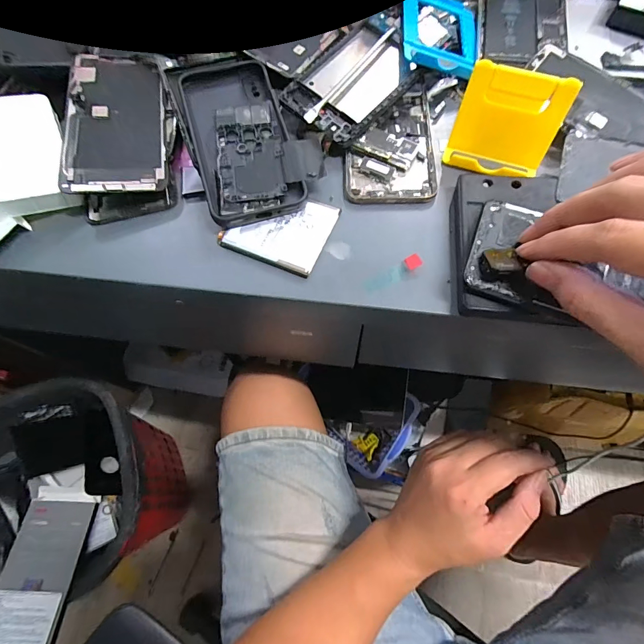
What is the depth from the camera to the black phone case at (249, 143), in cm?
29.4
